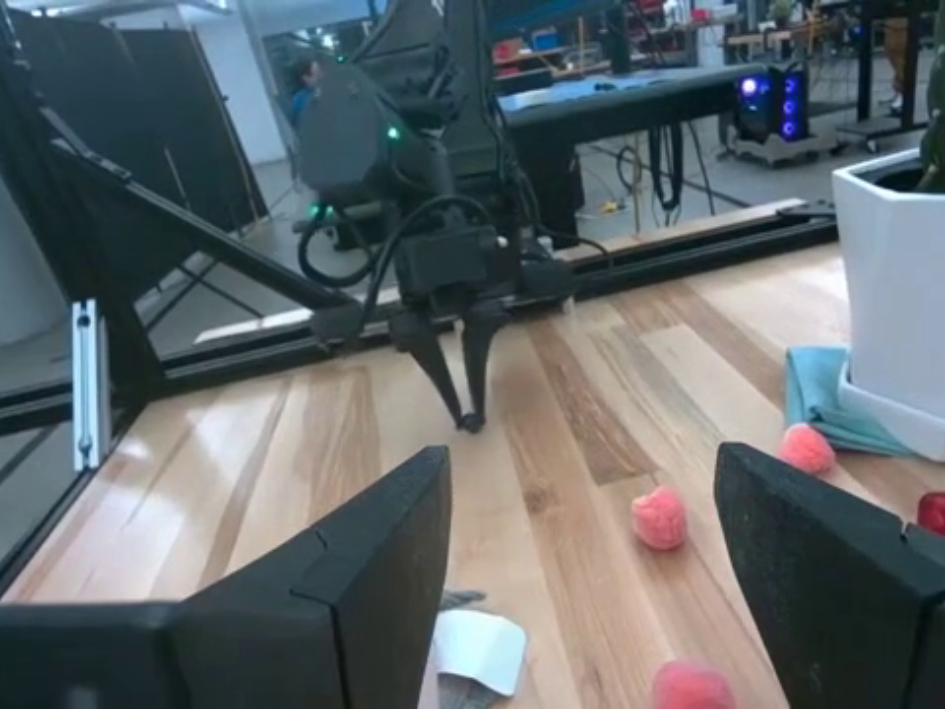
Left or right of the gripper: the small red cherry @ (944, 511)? Going by the photo, right.
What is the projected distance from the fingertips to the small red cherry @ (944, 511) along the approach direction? It's 15.3 centimeters.
